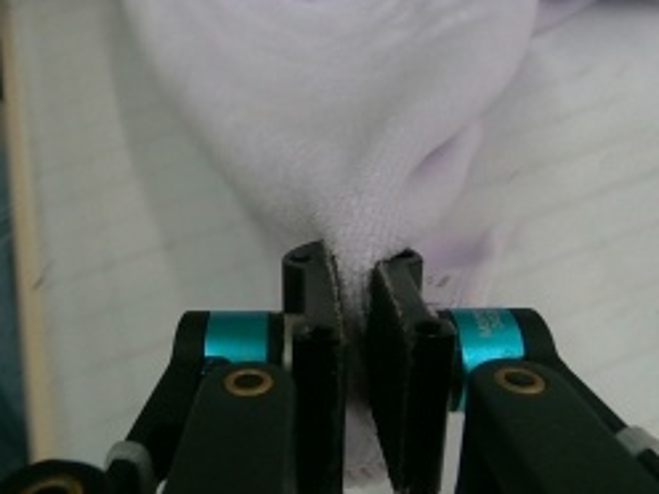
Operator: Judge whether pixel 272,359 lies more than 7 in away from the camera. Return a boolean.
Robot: false
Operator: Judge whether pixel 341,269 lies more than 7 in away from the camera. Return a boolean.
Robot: false
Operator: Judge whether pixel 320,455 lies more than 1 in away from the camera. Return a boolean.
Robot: true
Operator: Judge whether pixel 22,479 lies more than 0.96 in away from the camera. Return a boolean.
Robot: true
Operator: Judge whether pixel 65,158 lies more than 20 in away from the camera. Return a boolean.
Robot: false
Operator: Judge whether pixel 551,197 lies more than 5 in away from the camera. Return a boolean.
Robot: true
